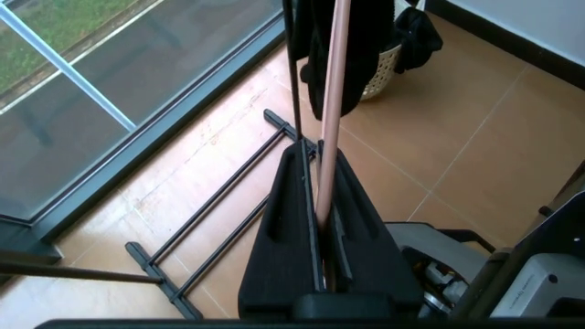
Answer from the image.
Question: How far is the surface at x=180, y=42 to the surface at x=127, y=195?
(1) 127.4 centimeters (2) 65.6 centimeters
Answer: 2

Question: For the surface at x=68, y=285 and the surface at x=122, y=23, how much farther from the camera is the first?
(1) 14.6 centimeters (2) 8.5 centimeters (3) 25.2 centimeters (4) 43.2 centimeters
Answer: 1

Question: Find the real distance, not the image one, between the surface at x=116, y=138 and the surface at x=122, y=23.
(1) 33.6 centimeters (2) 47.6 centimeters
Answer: 2

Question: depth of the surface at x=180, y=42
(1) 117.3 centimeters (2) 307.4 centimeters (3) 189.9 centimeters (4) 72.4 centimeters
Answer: 1

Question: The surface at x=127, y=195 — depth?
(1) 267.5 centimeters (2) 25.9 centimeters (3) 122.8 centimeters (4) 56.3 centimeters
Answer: 3

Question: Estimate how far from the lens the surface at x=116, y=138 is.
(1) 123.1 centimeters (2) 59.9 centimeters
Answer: 1

